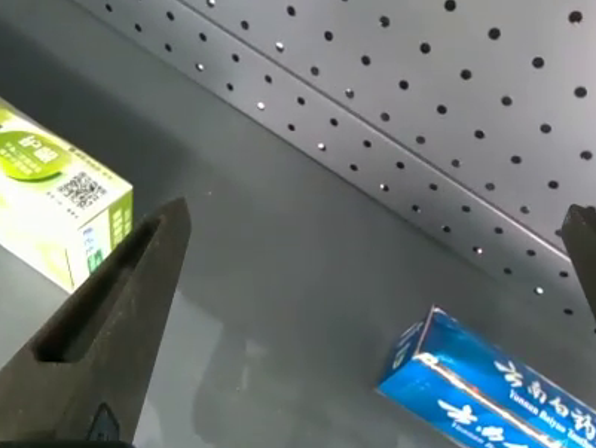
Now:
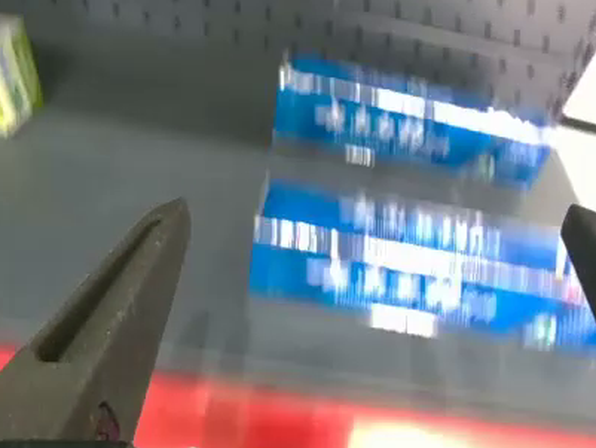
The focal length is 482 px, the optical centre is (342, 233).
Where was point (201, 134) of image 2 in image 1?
[289, 366]
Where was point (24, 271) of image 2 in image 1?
out of view
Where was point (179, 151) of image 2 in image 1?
[255, 389]
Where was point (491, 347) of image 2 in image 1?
out of view
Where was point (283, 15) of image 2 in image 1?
[438, 212]
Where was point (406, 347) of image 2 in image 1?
out of view
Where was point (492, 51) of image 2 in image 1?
out of view
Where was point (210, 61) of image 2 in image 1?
[335, 240]
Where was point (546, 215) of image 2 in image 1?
out of view
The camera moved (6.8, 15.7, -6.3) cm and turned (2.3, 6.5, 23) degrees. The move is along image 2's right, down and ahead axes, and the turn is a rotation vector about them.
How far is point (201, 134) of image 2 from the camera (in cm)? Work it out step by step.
Match in image 1: (289, 366)
Lens distortion: small
Without the rotation = (289, 366) rotated by (-2.3, -6.5, -23) degrees = (295, 410)
Parallax in y = 410 - 134 = 276 px
Pixels from centre = 410 - 233 = 177 px
Depth = (focal length · move down - pixels from centre · move ahead) / parallax = (482 · 15.7 - 177 · (-6.3)) / 276 = (7567.4 - (-1115.1)) / 276 = 8682.5 / 276 = 31.5 cm
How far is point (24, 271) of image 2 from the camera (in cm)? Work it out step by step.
Match in image 1: out of view, so can't triangulate
Depth by eye ≈ 22.0 cm
